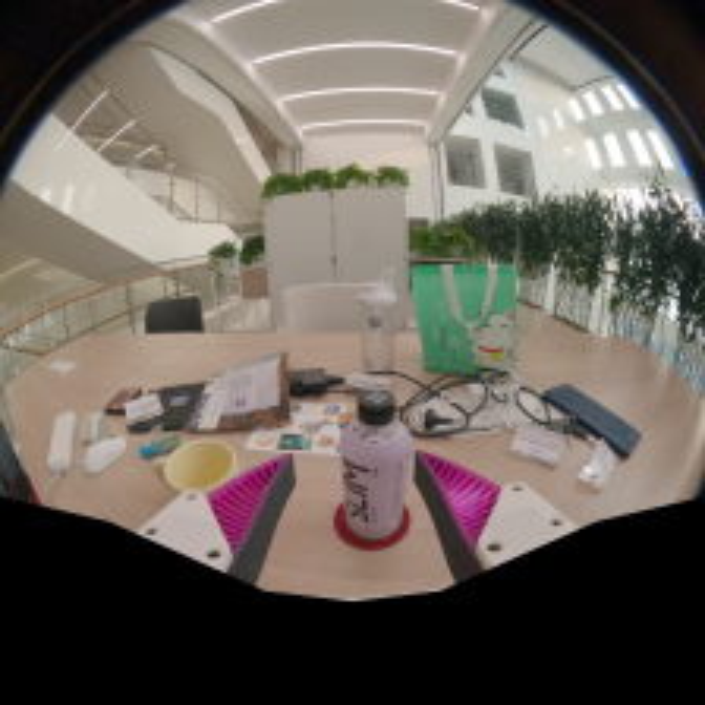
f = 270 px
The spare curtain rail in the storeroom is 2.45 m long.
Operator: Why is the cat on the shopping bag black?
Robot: It isn't black; the cat is white.
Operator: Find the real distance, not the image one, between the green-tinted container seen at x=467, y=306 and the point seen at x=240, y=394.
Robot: 519 mm
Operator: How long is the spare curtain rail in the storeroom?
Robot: The spare curtain rail is 2.45 m long.
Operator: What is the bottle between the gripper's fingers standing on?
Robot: The bottle is standing on a round red coaster.
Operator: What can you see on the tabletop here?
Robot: There are bottles, a yellow mug, a green bag, a dark keyboard, tangled cables, stickers and some packets.
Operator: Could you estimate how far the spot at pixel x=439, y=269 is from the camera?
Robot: 568 mm
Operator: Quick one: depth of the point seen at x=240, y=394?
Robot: 527 mm
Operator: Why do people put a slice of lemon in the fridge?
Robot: To help reduce odours.
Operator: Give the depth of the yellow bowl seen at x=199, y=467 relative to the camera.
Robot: 283 mm
